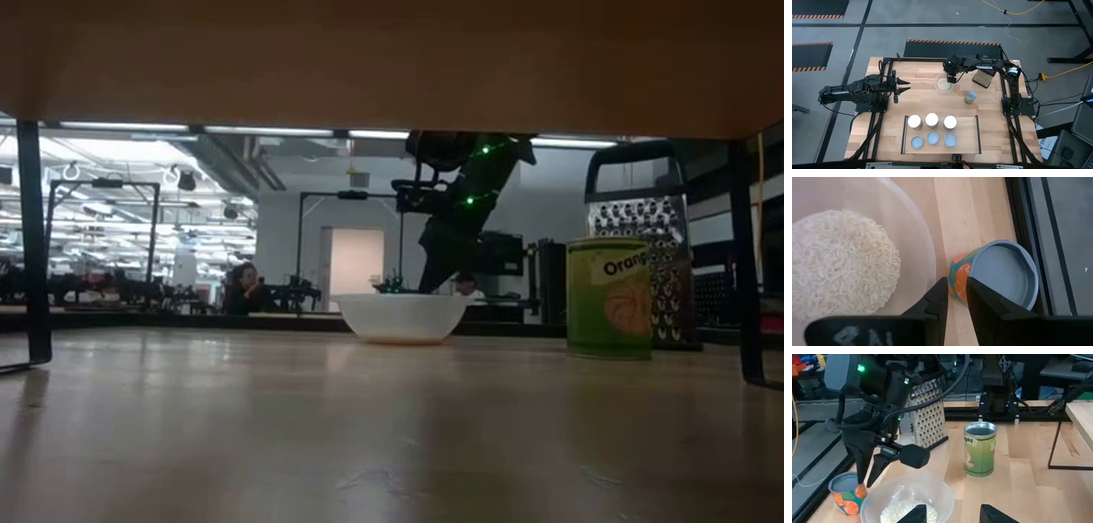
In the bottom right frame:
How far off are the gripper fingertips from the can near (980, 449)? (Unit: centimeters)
37.9

